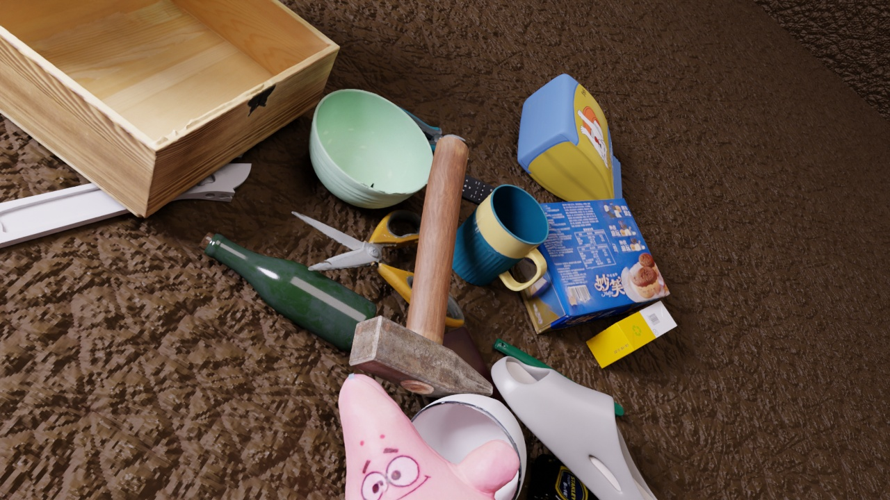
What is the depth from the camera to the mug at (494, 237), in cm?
76.6
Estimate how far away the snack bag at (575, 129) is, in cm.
100.2
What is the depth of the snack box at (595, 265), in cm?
85.5
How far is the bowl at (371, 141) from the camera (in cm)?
74.1
